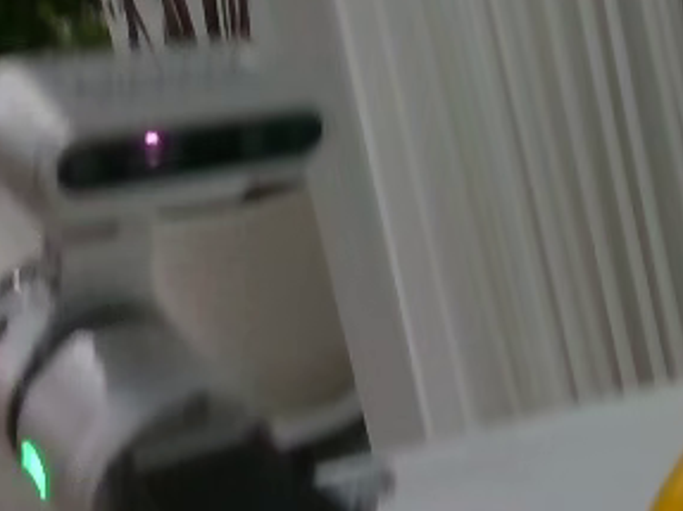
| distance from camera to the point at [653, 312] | 2.0 m |
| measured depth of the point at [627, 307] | 1.9 m |
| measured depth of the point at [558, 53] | 1.9 m |
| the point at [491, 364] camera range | 1.9 m |
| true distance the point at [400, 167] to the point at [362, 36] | 0.2 m |
